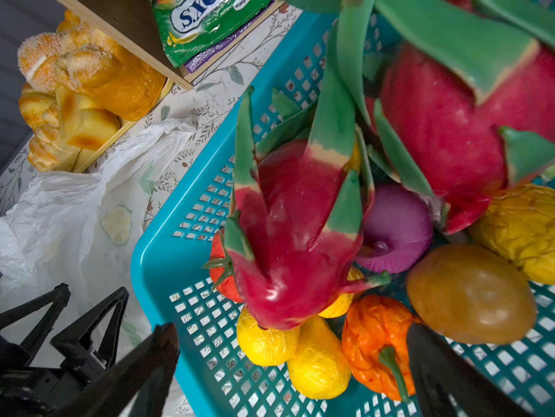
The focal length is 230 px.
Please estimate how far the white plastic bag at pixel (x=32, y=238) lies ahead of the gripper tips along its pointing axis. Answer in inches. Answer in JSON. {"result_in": 8}
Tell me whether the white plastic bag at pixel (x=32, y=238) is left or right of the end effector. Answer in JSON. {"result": "left"}
